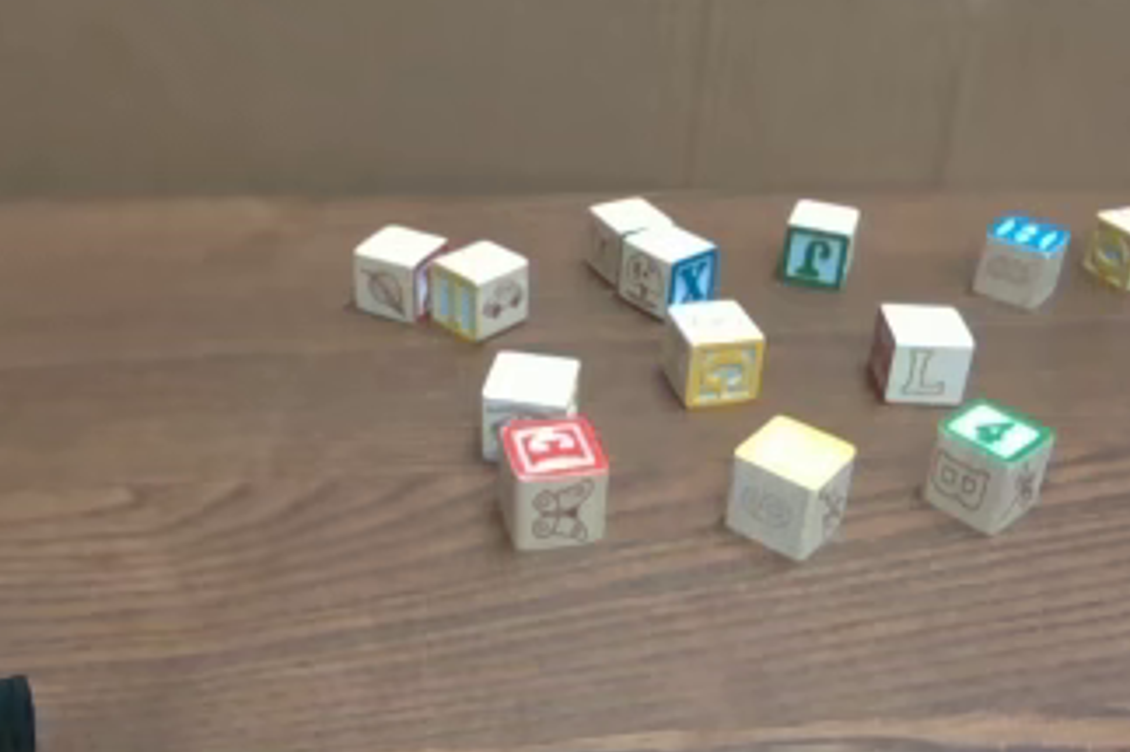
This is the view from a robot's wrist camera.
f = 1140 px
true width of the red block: 3.3 centimeters
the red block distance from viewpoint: 35.8 centimeters
